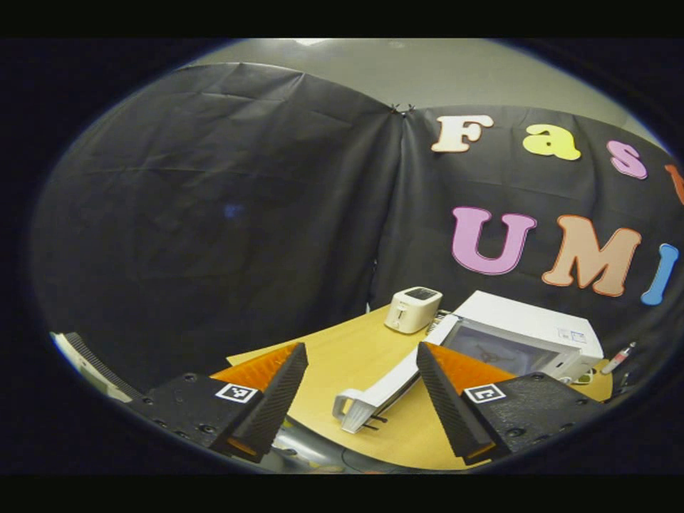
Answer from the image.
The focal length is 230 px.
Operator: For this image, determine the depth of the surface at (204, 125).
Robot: 18.9 in from the camera.
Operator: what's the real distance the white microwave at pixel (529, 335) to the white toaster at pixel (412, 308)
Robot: They're about 15.9 in apart.
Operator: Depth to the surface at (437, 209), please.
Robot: Roughly 33.5 in from the viewpoint.
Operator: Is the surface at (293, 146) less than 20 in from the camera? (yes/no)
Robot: no
